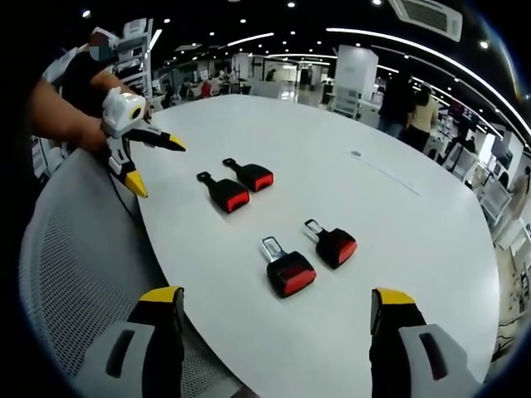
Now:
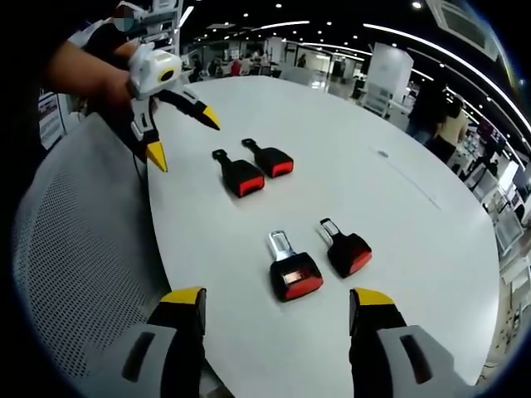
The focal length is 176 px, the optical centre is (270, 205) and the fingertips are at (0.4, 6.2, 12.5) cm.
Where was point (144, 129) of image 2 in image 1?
[122, 162]
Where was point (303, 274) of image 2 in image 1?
[297, 271]
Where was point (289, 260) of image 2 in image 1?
[283, 260]
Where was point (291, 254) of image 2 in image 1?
[283, 255]
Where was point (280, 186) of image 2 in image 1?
[265, 198]
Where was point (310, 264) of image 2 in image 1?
[302, 261]
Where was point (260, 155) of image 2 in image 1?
[241, 172]
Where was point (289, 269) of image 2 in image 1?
[284, 268]
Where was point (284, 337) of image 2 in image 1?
[290, 329]
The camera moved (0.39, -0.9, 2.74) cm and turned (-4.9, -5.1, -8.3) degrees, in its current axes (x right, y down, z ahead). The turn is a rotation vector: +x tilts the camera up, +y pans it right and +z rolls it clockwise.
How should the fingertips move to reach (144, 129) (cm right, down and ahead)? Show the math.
Match in image 1: (122, 162)
Lens distortion: too large to triangulate
Depth ≈ 19.2 cm
Right of the camera ≈ -18.5 cm
Down from the camera ≈ -11.1 cm
Offset = (right, down, depth) − fingertips = (-18.5, -11.1, 19.2) − (0.4, 6.2, 12.5) = (-18.9, -17.3, 6.7) cm
Would the fingertips close on that exact spot? no
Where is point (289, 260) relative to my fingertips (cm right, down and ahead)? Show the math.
Match in image 1: (283, 260)
Lens distortion: too large to triangulate
Depth ≈ 19.3 cm
Right of the camera ≈ 2.2 cm
Down from the camera ≈ 6.3 cm
Offset = (right, down, depth) − fingertips = (2.2, 6.3, 19.3) − (0.4, 6.2, 12.5) = (1.8, 0.1, 6.8) cm
Would the fingertips close on that exact spot? no
